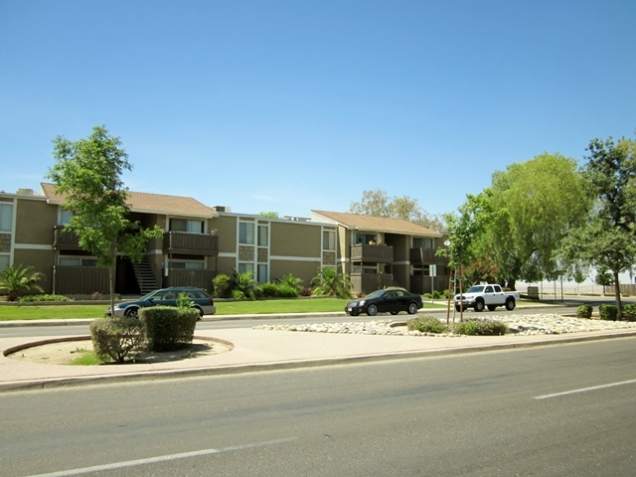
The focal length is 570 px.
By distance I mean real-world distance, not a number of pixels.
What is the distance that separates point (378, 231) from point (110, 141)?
113ft

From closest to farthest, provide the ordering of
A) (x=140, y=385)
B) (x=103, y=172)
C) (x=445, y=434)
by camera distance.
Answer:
(x=445, y=434), (x=140, y=385), (x=103, y=172)

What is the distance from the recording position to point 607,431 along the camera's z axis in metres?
6.77

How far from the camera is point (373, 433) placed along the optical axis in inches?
260

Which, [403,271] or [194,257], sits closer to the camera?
[194,257]

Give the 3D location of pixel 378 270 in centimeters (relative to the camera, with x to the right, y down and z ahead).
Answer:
(502, 270, 4731)

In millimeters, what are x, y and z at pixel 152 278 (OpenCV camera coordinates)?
(-11050, 2688, 37812)

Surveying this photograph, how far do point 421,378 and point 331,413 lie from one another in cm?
334

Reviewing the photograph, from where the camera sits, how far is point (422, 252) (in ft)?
163

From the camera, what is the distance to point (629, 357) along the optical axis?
13.5m

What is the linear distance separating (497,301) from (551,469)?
3182cm

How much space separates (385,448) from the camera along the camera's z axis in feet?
19.8

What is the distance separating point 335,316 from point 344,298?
11.6 meters

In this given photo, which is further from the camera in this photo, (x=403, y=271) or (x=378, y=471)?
(x=403, y=271)

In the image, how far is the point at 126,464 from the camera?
5.44m

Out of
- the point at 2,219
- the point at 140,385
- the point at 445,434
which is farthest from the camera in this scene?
the point at 2,219

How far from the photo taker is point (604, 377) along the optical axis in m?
10.6

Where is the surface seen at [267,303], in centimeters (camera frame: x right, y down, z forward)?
(-311, 404, 3512)

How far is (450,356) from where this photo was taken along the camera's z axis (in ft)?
44.9

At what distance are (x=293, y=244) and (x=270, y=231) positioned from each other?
7.48 feet

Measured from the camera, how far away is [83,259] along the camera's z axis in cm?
3609

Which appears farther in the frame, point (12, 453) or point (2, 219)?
point (2, 219)

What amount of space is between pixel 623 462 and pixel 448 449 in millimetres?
1713
